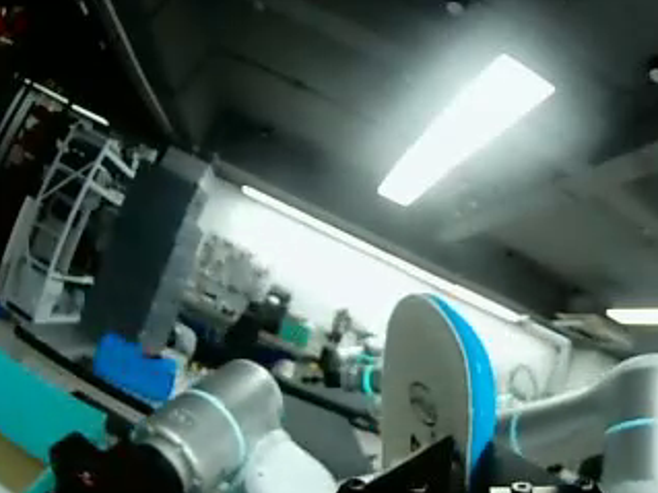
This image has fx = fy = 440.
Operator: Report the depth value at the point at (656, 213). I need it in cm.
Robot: 259.2
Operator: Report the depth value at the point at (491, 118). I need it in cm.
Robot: 197.8
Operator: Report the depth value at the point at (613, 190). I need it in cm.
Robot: 259.6
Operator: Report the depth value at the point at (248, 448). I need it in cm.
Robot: 42.8
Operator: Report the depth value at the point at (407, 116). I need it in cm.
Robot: 339.3
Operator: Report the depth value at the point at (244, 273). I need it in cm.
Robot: 460.2
